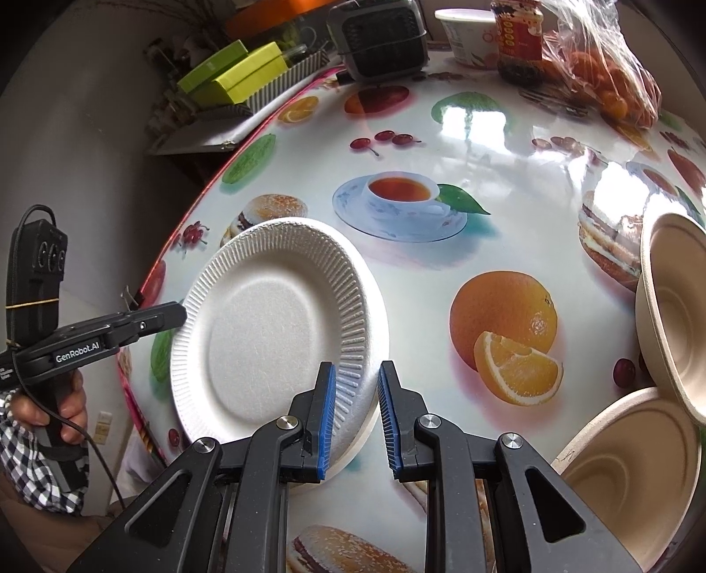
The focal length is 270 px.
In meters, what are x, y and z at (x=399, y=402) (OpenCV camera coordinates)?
(0.017, 0.037, 0.092)

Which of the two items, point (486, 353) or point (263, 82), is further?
point (263, 82)

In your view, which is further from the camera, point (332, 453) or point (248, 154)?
point (248, 154)

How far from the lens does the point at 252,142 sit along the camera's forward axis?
323 mm

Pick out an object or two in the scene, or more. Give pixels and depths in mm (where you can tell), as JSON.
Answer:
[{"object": "jar", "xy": [519, 39]}, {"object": "dark heater", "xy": [379, 39]}, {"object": "glossy tablecloth", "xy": [507, 146], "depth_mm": 180}]

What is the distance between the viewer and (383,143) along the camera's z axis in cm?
22.6

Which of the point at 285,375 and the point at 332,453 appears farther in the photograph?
the point at 285,375

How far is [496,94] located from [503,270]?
0.24 metres

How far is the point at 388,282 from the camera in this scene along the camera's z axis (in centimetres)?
17.0

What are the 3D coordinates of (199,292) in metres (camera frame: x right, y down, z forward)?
(-0.121, -0.006, 0.191)

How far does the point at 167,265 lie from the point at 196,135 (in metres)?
0.45

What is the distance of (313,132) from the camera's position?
0.27m

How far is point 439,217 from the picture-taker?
175 millimetres

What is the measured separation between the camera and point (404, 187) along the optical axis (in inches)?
7.70

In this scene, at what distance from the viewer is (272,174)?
0.866ft

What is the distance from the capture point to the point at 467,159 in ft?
0.61

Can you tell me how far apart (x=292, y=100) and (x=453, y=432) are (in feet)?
1.58

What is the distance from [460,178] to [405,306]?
112 mm
